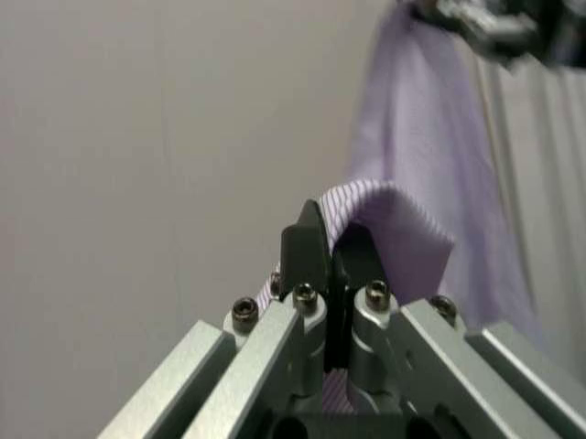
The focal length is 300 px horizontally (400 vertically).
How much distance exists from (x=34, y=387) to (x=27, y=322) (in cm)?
7.8

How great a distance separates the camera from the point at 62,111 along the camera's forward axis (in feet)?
1.719

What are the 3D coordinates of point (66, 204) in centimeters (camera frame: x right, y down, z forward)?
(-39.2, -2.2, 51.5)

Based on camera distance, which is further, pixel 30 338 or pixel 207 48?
pixel 207 48

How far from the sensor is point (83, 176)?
531 mm

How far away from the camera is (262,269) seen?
2.232ft

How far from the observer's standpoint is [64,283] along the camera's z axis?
50.3 cm

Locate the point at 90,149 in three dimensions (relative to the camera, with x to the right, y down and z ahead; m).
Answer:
(-0.367, -0.098, 0.540)

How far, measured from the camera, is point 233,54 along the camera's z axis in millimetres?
689

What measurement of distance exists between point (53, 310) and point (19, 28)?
365 millimetres

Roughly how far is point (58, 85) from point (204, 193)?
0.290 m

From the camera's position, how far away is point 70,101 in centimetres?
53.1

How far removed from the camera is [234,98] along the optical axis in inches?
26.95

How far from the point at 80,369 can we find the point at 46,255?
0.156 metres

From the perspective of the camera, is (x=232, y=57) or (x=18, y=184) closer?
(x=18, y=184)

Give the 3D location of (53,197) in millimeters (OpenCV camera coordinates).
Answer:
(-408, -31, 507)

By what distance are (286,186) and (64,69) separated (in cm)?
46.0

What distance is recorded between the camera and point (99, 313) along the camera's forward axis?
523 mm

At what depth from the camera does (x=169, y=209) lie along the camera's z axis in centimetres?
59.8

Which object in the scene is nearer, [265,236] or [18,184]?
[18,184]

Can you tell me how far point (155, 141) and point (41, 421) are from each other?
1.315 feet
